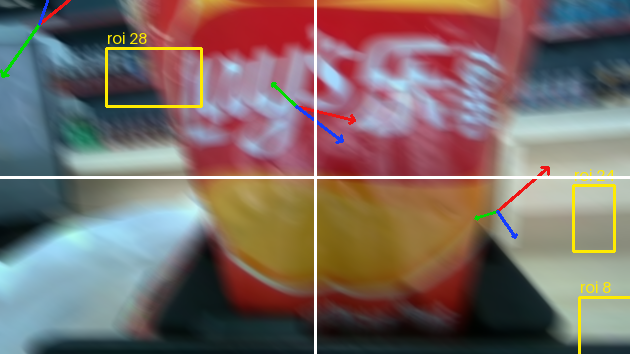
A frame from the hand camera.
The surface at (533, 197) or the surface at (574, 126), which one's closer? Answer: surface at (574, 126)
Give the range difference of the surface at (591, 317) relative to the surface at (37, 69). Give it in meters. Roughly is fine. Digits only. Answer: -0.17
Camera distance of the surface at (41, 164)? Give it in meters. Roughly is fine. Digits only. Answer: 0.51
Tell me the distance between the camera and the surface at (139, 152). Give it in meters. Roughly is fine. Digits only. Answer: 0.53
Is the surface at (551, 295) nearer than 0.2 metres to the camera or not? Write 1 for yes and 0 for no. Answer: 0
